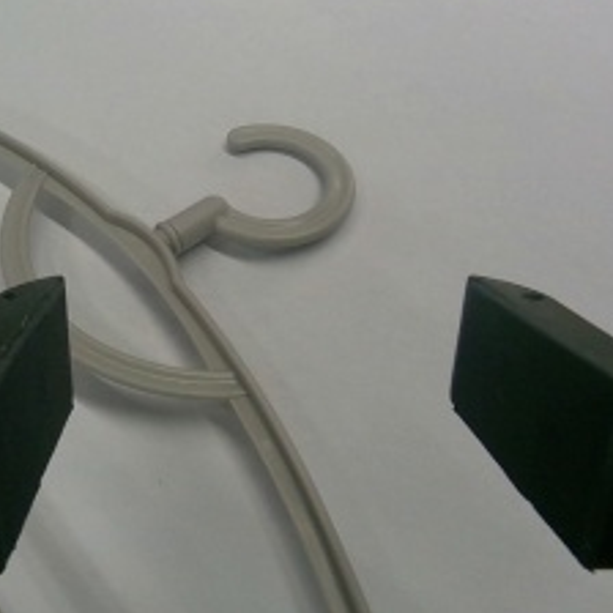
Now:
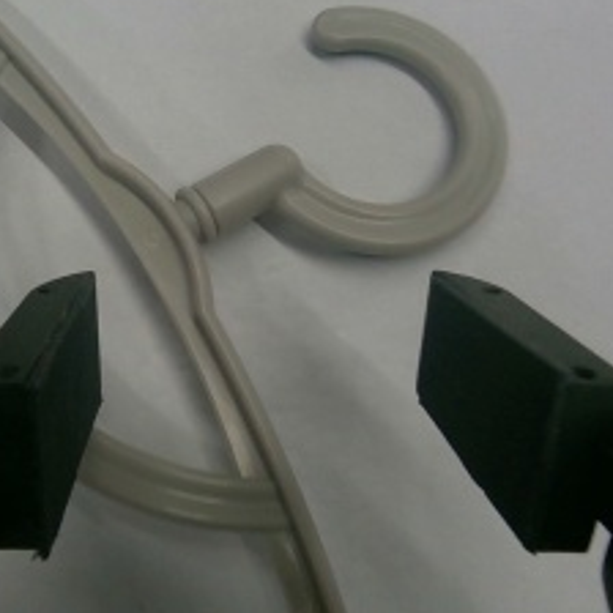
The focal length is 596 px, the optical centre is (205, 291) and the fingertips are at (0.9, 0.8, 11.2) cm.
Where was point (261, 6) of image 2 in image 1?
[195, 134]
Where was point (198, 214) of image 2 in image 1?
[169, 235]
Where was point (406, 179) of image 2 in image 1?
[296, 206]
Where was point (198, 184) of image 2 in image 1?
[168, 220]
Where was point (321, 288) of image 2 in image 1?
[254, 276]
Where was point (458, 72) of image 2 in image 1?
[319, 150]
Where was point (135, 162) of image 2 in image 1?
[127, 213]
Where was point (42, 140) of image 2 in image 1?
[70, 216]
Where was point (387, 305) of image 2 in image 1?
[300, 279]
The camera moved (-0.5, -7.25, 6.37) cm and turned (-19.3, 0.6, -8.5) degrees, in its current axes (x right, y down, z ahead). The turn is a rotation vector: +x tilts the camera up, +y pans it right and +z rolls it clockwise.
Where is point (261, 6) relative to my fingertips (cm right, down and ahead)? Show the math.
Match in image 1: (195, 134)
Lens distortion: small
Corrected for the turn = (195, 134) rotated by (19.3, -0.6, 8.5) degrees = (230, -111)
Disparity in y = -111 - 6 = -117 px
Pixels from centre = -111 - 291 = -402 px
Depth = (focal length · move down - pixels from centre · move ahead) / disparity = (596 · (-7.25) - (-402) · 6.37) / (-117) = (-4321 - (-2560.74)) / (-117) = -1760.26 / (-117) = 15.0 cm
Right of the camera = (x - centre x) · depth / focal length = (261 - 205) · 15.0 / 596 = 1.4 cm
Down from the camera = (y - centre y) · depth / focal length = (6 - 291) · 15.0 / 596 = -7.2 cm
From the fingertips = (right, down, depth) - fingertips = (1.4, -7.2, 15.0) - (0.9, 0.8, 11.2) = (0.5, -8.0, 3.8) cm
Between the fingers? no
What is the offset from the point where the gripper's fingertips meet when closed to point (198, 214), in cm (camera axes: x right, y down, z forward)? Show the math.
Match in image 1: (169, 235)
Lens distortion: small
Corrected for the turn = (169, 235) rotated by (19.3, -0.6, 8.5) degrees = (184, 12)
Disparity in y = 12 - 214 = -202 px
Pixels from centre = 12 - 291 = -279 px
Depth = (focal length · move down - pixels from centre · move ahead) / disparity = (596 · (-7.25) - (-279) · 6.37) / (-202) = (-4321 - (-1777.23)) / (-202) = -2543.77 / (-202) = 12.6 cm
Right of the camera = (x - centre x) · depth / focal length = (198 - 205) · 12.6 / 596 = -0.1 cm
Down from the camera = (y - centre y) · depth / focal length = (214 - 291) · 12.6 / 596 = -1.6 cm
From the fingertips = (right, down, depth) - fingertips = (-0.1, -1.6, 12.6) - (0.9, 0.8, 11.2) = (-1.0, -2.4, 1.4) cm
Between the fingers? no
